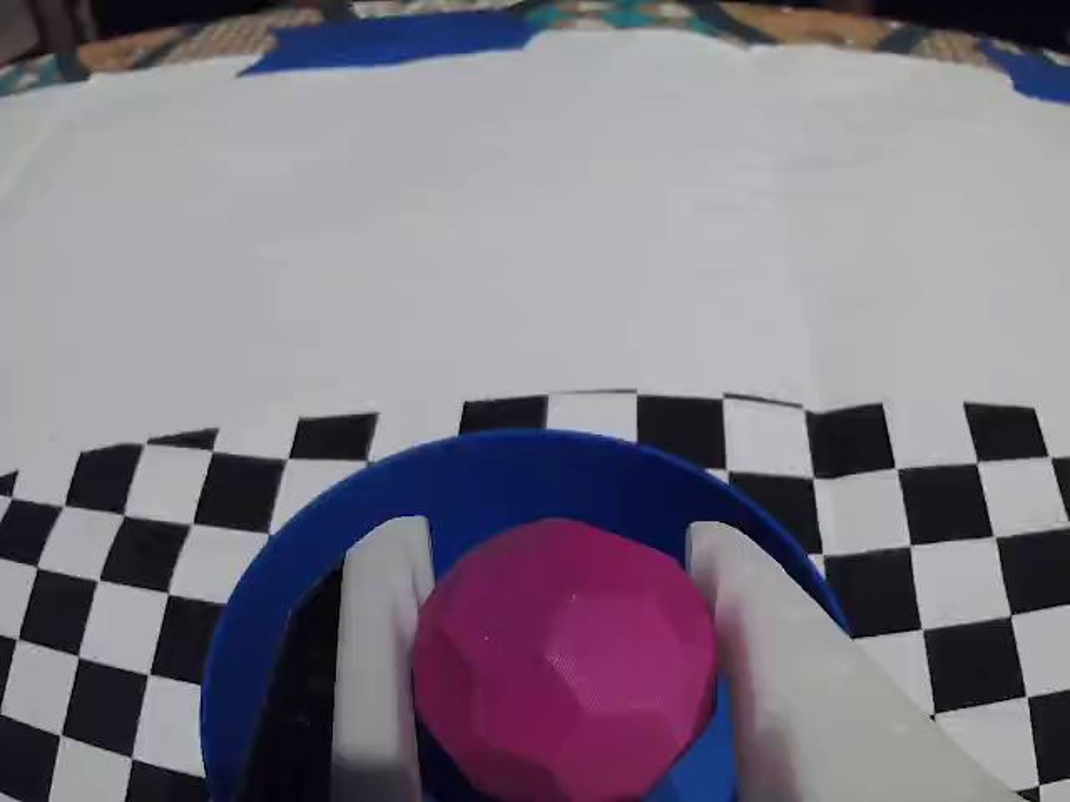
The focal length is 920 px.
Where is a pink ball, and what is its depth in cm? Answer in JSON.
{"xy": [565, 652], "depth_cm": 8.3}
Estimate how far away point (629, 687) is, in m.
0.083
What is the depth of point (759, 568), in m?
0.098
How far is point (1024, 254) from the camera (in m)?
0.247
